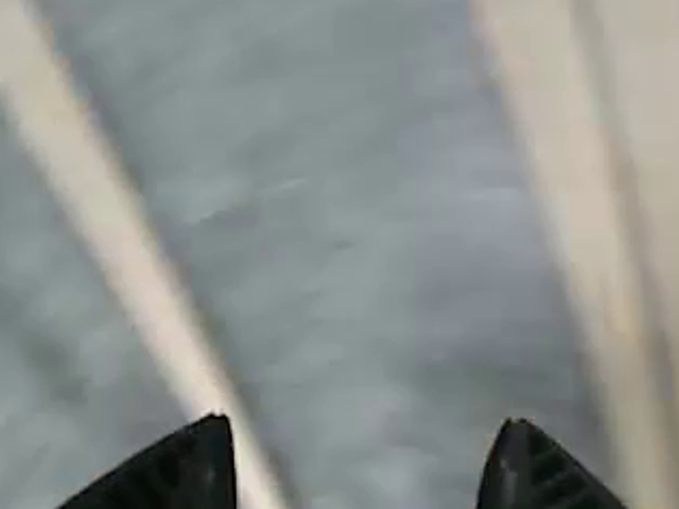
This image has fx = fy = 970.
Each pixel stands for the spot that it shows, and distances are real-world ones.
* **distance the spot at (157, 46) to the spot at (398, 475):** 98 mm
* **farther from camera (the spot at (398, 475) vs the spot at (157, 46)):** the spot at (398, 475)
* **the spot at (445, 112) distance to camera:** 168 mm
* **estimated depth of the spot at (136, 348):** 183 mm
* **range to the spot at (400, 48):** 163 mm
* **depth at the spot at (542, 91):** 167 mm
